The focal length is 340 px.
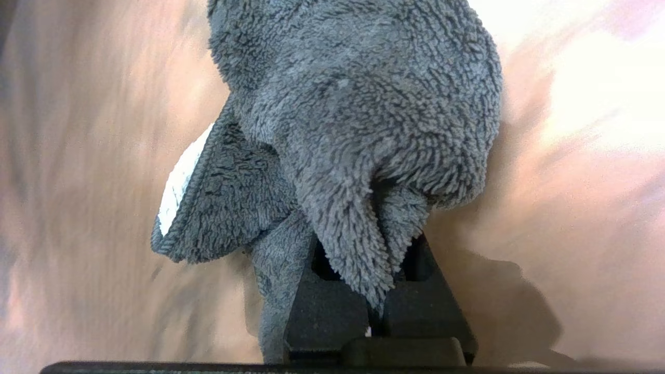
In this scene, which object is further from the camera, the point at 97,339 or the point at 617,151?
the point at 97,339

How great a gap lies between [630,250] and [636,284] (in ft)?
0.04

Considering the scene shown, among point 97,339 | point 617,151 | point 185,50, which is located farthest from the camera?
point 97,339

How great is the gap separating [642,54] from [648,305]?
0.08 metres

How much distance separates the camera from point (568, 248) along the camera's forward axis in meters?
0.12

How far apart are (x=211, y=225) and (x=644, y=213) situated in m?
0.14

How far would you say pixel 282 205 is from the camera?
123 millimetres

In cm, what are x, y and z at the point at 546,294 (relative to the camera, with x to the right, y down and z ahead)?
(7.8, 3.9, 12.2)

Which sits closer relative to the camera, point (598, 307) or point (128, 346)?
point (598, 307)

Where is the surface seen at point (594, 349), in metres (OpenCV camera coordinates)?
(0.092, 0.057, 0.118)

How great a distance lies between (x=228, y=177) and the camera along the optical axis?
0.12 meters

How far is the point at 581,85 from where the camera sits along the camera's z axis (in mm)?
109

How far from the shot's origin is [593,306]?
4.61 inches

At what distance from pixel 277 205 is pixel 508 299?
3.73 inches

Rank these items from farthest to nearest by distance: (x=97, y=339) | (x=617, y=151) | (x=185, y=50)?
(x=97, y=339), (x=185, y=50), (x=617, y=151)

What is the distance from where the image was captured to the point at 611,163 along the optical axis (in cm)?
10.9

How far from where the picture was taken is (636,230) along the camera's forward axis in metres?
0.11

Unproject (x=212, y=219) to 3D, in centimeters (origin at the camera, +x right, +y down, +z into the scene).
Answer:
(-4.3, 1.1, 11.8)

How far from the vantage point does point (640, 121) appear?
0.10 meters

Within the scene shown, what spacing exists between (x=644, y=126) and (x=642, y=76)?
0.050 ft

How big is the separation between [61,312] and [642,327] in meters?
0.30

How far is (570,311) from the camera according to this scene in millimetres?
120

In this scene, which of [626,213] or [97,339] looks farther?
[97,339]
